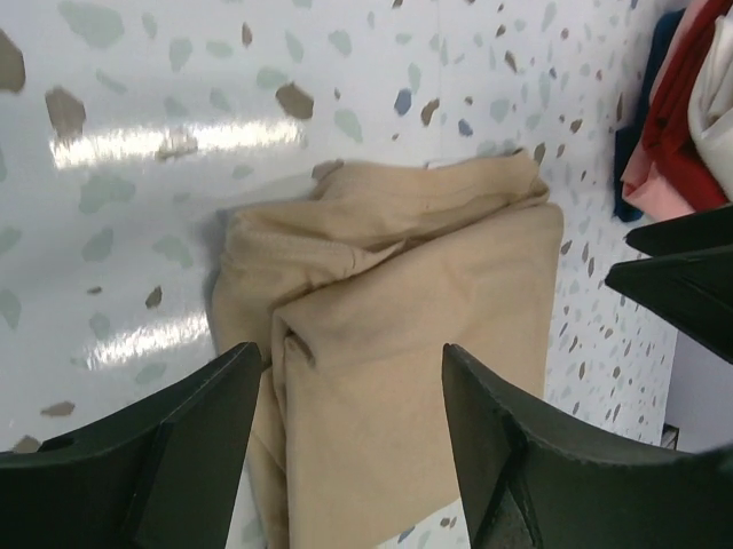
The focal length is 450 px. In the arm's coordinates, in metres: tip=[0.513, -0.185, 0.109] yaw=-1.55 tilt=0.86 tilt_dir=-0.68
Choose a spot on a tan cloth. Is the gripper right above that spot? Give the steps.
Tan cloth: at (352, 280)
Going straight down, the gripper lands at: (255, 300)
Offset right in the image ≈ 0.047 m
Offset up in the image ≈ 0.006 m
Image right, in the arm's axes = (cos(yaw), sin(yaw)) = (cos(-1.55), sin(-1.55)) = (0.021, -1.000)
Image up, in the arm's axes = (-sin(yaw), cos(yaw)) = (1.000, 0.021)
Move = offset right · image right + offset up · image up = 0.047 · (0.021, -1.000) + 0.006 · (1.000, 0.021) = (0.007, -0.047) m
Goal = tip + move = (0.513, -0.185) + (0.007, -0.047) = (0.520, -0.232) m
Length of the move = √(0.007² + (-0.047)²) = 0.048 m
Lined up (within 0.02 m)? 0.048 ≥ 0.02, so no
